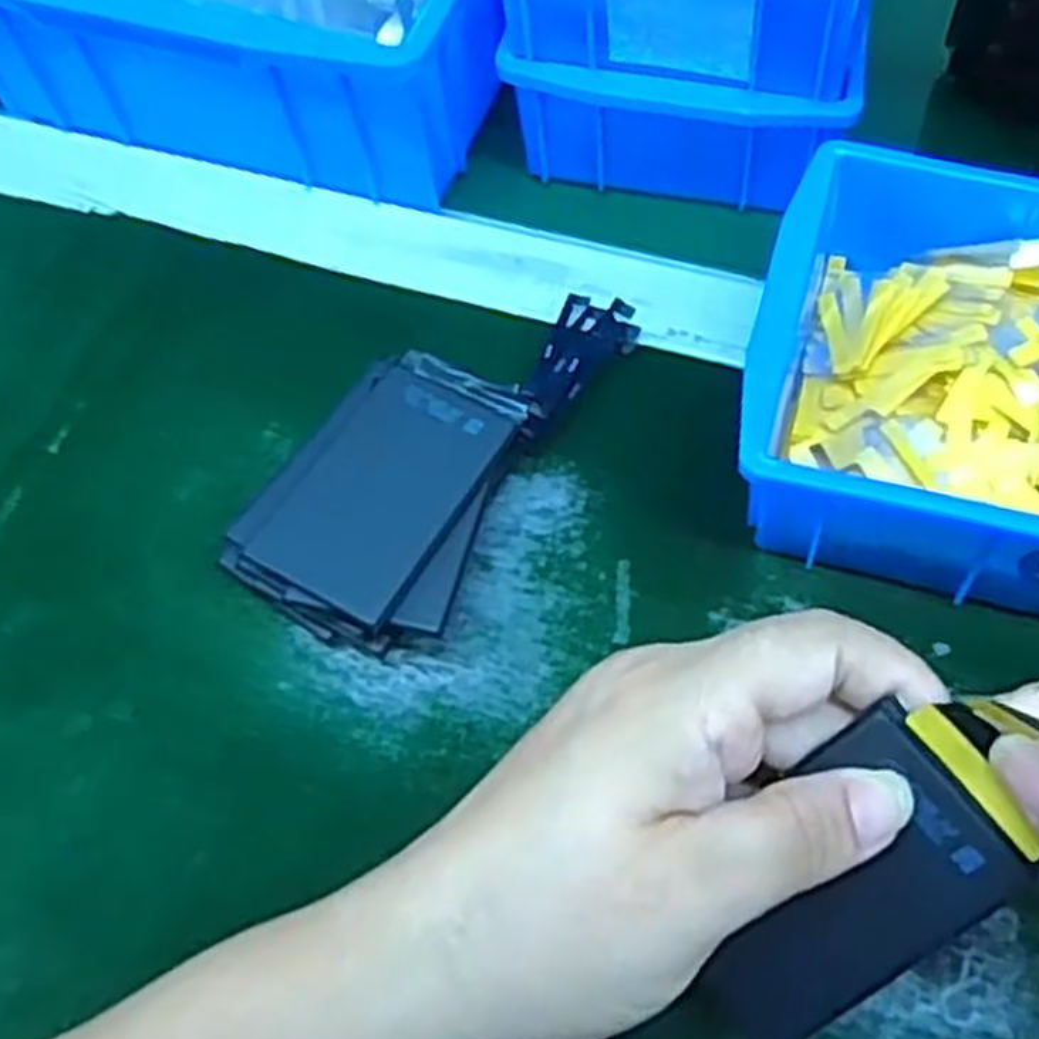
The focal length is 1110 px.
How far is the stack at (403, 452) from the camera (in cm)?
36.3
